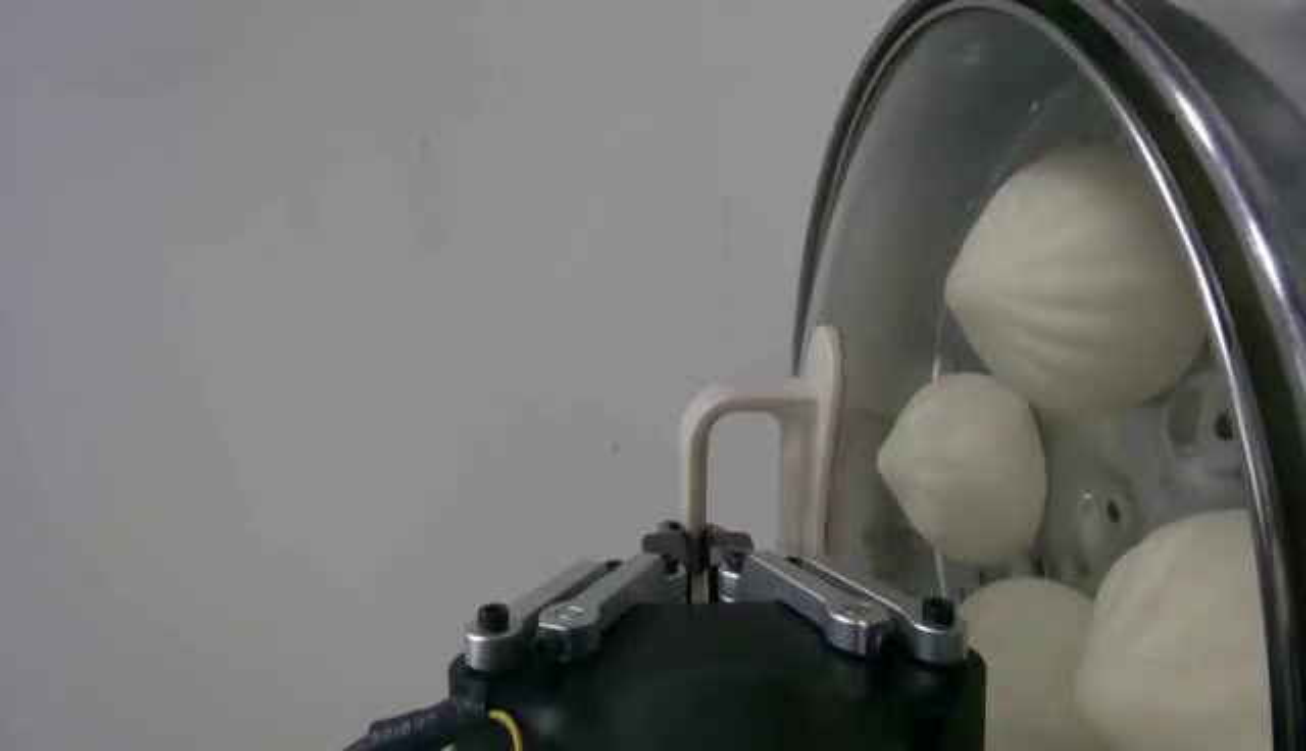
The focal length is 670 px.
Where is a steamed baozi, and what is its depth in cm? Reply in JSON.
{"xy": [1072, 276], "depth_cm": 17.8}
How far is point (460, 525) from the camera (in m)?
0.540
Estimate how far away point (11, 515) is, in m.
0.542
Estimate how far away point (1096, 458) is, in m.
0.218
